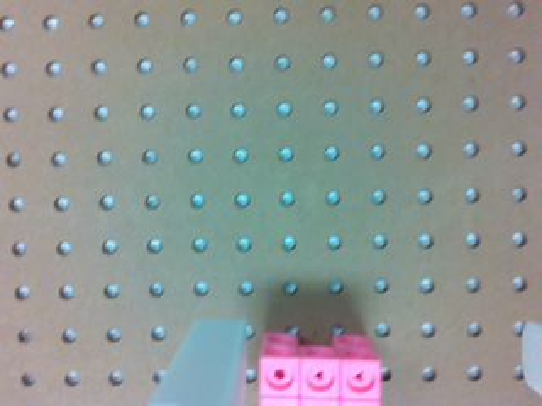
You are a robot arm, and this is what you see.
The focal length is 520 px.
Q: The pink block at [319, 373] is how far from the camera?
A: 25.5 cm
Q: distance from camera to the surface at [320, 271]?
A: 29.1 cm
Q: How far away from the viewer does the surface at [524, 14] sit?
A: 28.0 cm
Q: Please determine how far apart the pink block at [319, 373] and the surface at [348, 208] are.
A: 8.9 cm
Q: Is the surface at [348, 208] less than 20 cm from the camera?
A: No
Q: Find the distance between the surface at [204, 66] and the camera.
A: 28.5 cm
